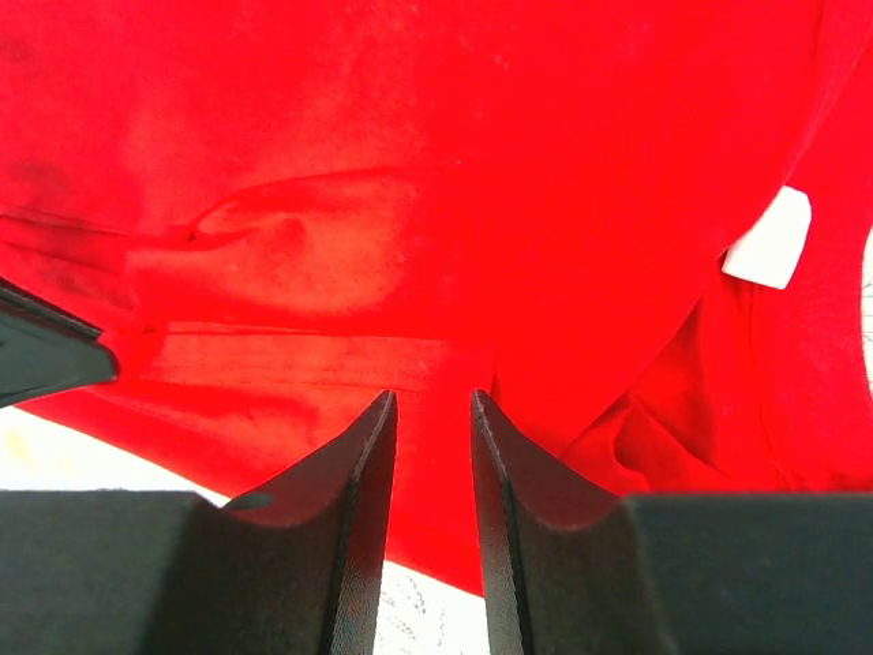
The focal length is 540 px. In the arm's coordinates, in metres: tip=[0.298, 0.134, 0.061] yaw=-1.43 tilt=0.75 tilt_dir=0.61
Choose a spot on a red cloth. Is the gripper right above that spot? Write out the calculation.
Red cloth: at (307, 208)
Where the gripper would land: (477, 367)
Error right in the image ≈ -0.063 m
Error up in the image ≈ 0.053 m
Image right, in the arm's axes = (cos(yaw), sin(yaw)) = (cos(-1.43), sin(-1.43)) = (0.140, -0.990)
Image up, in the arm's axes = (-sin(yaw), cos(yaw)) = (0.990, 0.140)
Move = error right · image right + error up · image up = -0.063 · (0.140, -0.990) + 0.053 · (0.990, 0.140) = (0.044, 0.070) m
Target = tip + move = (0.298, 0.134) + (0.044, 0.070) = (0.342, 0.204) m
Length of the move = √(0.044² + 0.070²) = 0.083 m
Lined up (within 0.02 m)? 0.083 ≥ 0.02, so no
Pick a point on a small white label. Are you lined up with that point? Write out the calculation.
Small white label: at (765, 255)
Where the gripper would land: (477, 367)
Error right in the image ≈ 0.082 m
Error up in the image ≈ 0.041 m
Image right, in the arm's axes = (cos(yaw), sin(yaw)) = (cos(-1.43), sin(-1.43)) = (0.140, -0.990)
Image up, in the arm's axes = (-sin(yaw), cos(yaw)) = (0.990, 0.140)
Move = error right · image right + error up · image up = 0.082 · (0.140, -0.990) + 0.041 · (0.990, 0.140) = (0.052, -0.075) m
Target = tip + move = (0.298, 0.134) + (0.052, -0.075) = (0.350, 0.059) m
Length of the move = √(0.052² + (-0.075)²) = 0.091 m
Lined up (within 0.02 m)? 0.091 ≥ 0.02, so no
